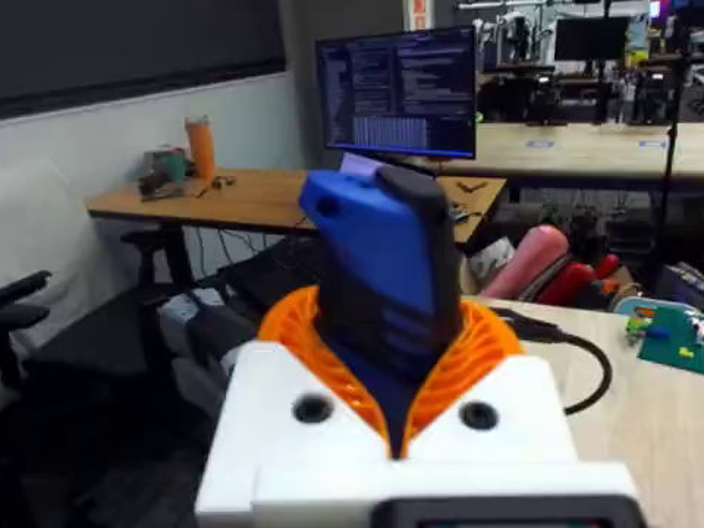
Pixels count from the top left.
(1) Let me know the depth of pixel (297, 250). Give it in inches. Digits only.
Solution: 46.6
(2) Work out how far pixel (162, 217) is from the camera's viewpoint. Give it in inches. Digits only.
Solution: 70.7
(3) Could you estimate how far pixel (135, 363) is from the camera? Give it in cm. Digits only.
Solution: 158.1
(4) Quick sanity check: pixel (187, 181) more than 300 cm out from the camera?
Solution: No.
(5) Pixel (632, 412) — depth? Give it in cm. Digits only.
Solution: 59.9
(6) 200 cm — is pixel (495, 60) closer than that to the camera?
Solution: No.
